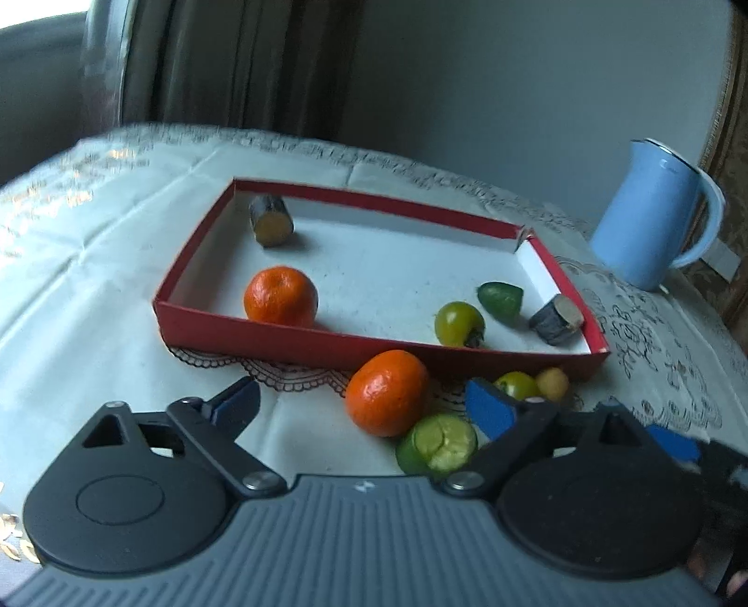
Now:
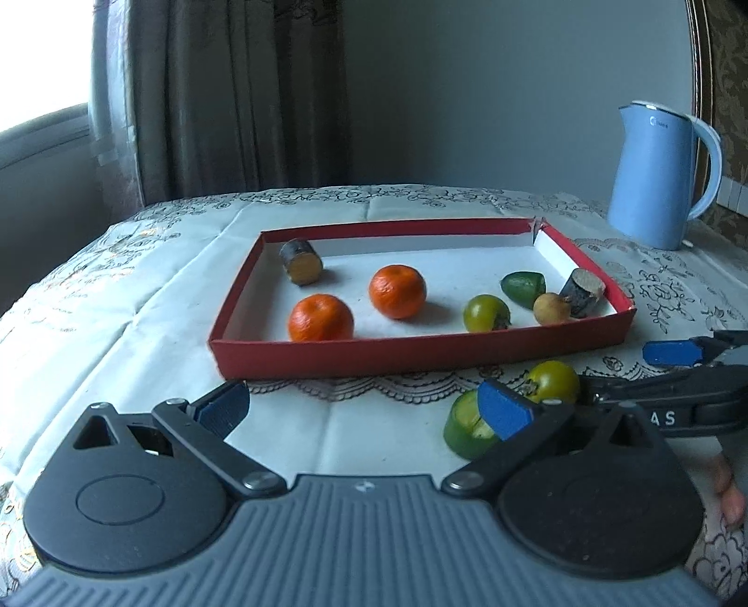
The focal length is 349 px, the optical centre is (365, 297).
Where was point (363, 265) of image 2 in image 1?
[335, 236]
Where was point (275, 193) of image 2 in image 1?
[257, 136]
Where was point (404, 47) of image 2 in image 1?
[425, 20]
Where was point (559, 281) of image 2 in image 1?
[537, 300]
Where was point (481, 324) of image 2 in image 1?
[454, 334]
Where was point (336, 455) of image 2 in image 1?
[279, 453]
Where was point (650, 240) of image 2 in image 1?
[628, 275]
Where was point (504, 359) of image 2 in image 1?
[469, 376]
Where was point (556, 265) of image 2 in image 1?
[536, 282]
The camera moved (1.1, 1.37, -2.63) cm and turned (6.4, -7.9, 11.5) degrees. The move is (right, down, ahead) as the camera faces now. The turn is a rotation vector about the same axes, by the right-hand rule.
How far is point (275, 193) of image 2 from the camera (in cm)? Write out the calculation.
Same point in image 1: (257, 136)
Lens distortion: too large to triangulate
Depth ≈ 61.2 cm
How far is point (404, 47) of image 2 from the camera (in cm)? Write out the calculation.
Same point in image 1: (425, 20)
Lens distortion: too large to triangulate
Depth ≈ 98.7 cm
